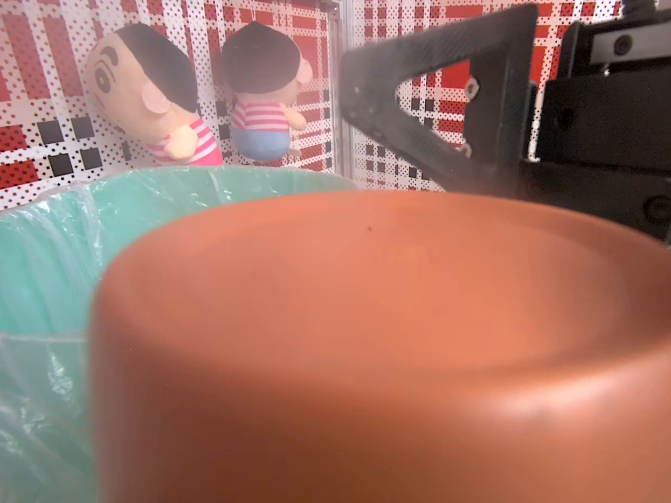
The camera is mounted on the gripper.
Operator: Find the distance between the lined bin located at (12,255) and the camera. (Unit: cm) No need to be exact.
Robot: Somewhere near 25cm.
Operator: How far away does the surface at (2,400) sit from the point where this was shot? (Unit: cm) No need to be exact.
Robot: Around 15cm.
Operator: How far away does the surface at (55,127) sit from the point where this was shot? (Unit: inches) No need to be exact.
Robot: About 18in.
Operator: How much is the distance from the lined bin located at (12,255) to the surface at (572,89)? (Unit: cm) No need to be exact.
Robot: Roughly 31cm.
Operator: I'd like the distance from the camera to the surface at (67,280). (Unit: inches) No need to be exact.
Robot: Looks like 11in.
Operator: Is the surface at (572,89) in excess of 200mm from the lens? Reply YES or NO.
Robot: NO
